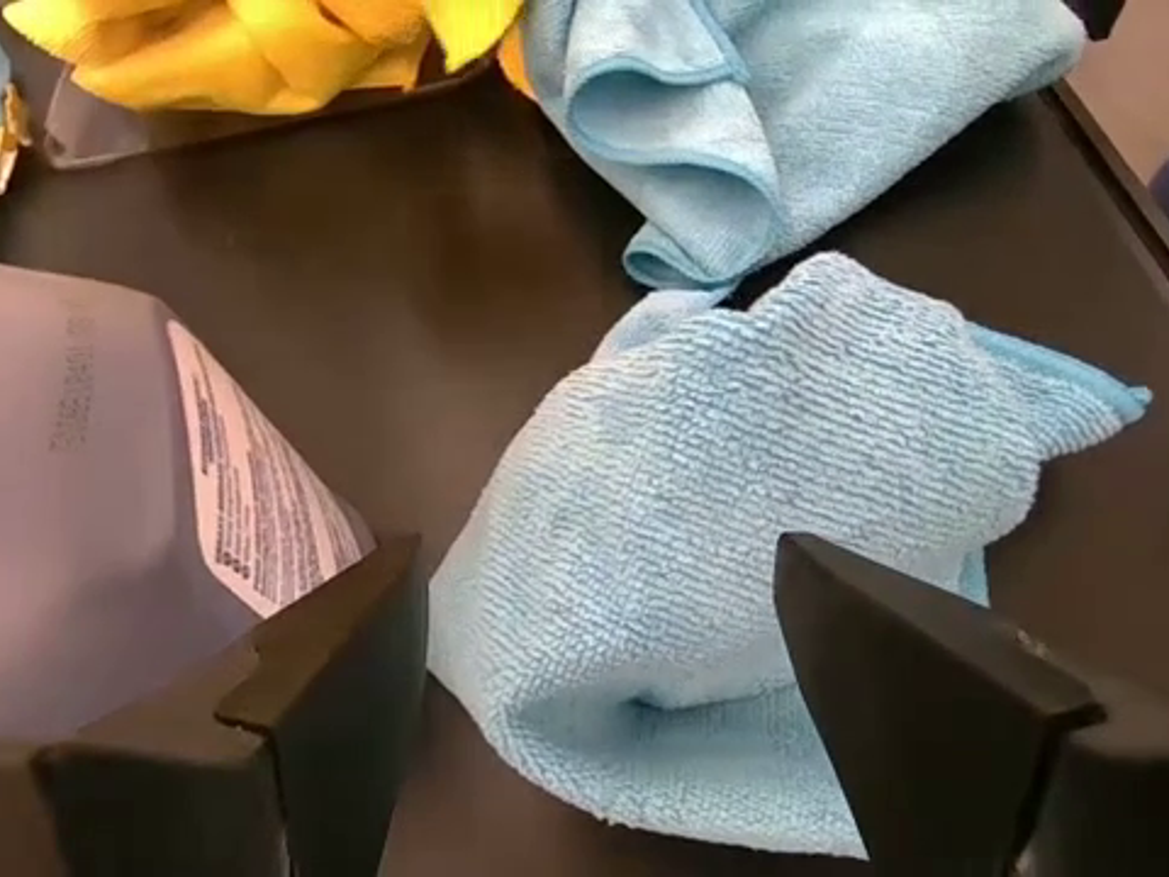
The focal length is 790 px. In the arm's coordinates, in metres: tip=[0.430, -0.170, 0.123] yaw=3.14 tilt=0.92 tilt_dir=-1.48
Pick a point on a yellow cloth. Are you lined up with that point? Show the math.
Yellow cloth: pixel (256, 57)
Going straight down, the gripper lands at: (618, 711)
Offset right in the image ~ -0.135 m
Offset up in the image ~ 0.274 m
Image right, in the arm's axes = (cos(yaw), sin(yaw)) = (cos(3.14), sin(3.14)) = (-1.000, 0.002)
Image up, in the arm's axes = (-sin(yaw), cos(yaw)) = (-0.002, -1.000)
Move = offset right * image right + offset up * image up = -0.135 * (-1.000, 0.002) + 0.274 * (-0.002, -1.000) = (0.134, -0.274) m
Goal = tip + move = (0.430, -0.170) + (0.134, -0.274) = (0.564, -0.444) m
Distance to move = sqrt(0.134**2 + (-0.274)**2) = 0.305 m
Lined up (within 0.02 m)? 0.305 >= 0.02, so no
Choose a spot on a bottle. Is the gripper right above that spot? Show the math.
Bottle: pixel (40, 512)
Going straight down, the gripper lands at: (618, 711)
Offset right in the image ~ -0.086 m
Offset up in the image ~ 0.014 m
Image right, in the arm's axes = (cos(yaw), sin(yaw)) = (cos(3.14), sin(3.14)) = (-1.000, 0.002)
Image up, in the arm's axes = (-sin(yaw), cos(yaw)) = (-0.002, -1.000)
Move = offset right * image right + offset up * image up = -0.086 * (-1.000, 0.002) + 0.014 * (-0.002, -1.000) = (0.086, -0.014) m
Goal = tip + move = (0.430, -0.170) + (0.086, -0.014) = (0.516, -0.184) m
Distance to move = sqrt(0.086**2 + (-0.014)**2) = 0.087 m
Lined up (within 0.02 m)? 0.087 >= 0.02, so no
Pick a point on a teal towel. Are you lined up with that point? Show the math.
Teal towel: pixel (834, 415)
Going straight down, the gripper lands at: (618, 711)
Offset right in the image ~ 0.047 m
Offset up in the image ~ 0.047 m
Image right, in the arm's axes = (cos(yaw), sin(yaw)) = (cos(3.14), sin(3.14)) = (-1.000, 0.002)
Image up, in the arm's axes = (-sin(yaw), cos(yaw)) = (-0.002, -1.000)
Move = offset right * image right + offset up * image up = 0.047 * (-1.000, 0.002) + 0.047 * (-0.002, -1.000) = (-0.047, -0.047) m
Goal = tip + move = (0.430, -0.170) + (-0.047, -0.047) = (0.383, -0.217) m
Distance to move = sqrt((-0.047)**2 + (-0.047)**2) = 0.066 m
Lined up (within 0.02 m)? 0.066 >= 0.02, so no
